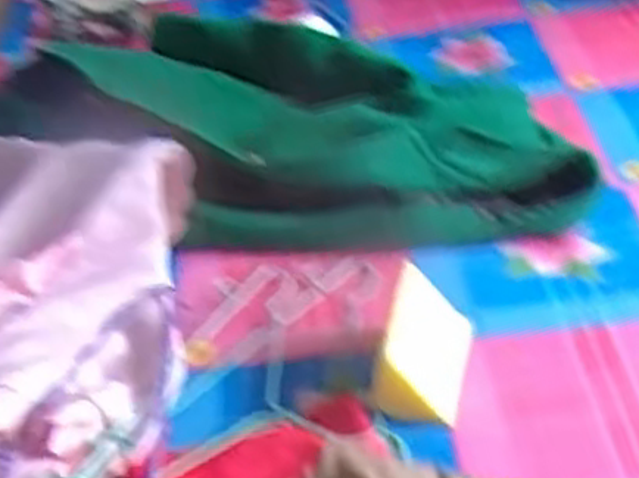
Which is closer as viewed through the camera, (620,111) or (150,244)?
(150,244)

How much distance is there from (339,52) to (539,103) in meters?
0.28

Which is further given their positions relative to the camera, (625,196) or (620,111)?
(620,111)

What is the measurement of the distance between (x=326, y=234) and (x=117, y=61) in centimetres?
53.4

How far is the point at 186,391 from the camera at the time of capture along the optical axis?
100.5cm

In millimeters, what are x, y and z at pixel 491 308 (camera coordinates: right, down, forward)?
(168, 68, 1047)

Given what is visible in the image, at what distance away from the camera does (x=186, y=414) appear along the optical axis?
38.83 inches

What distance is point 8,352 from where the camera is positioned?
100.9cm

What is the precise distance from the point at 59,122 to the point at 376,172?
38.3cm

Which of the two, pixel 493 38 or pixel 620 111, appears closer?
pixel 620 111

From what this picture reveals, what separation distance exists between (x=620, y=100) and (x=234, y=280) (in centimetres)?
60.3

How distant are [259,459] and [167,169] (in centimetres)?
40.6

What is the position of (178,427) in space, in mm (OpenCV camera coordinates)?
(-128, 172, 977)

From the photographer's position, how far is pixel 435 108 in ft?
3.97

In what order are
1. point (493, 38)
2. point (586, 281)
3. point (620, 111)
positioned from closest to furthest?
1. point (586, 281)
2. point (620, 111)
3. point (493, 38)

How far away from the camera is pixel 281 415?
925 millimetres

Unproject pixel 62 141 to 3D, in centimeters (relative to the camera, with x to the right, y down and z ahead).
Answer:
(-29.5, -11.1, 125.0)

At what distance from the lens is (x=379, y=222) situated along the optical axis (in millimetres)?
1150

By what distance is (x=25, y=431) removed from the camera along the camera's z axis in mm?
932

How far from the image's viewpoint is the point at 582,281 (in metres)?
1.06

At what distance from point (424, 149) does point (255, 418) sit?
0.39 meters

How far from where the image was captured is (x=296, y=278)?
1.12 m

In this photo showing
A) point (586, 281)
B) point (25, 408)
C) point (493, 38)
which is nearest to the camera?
point (25, 408)
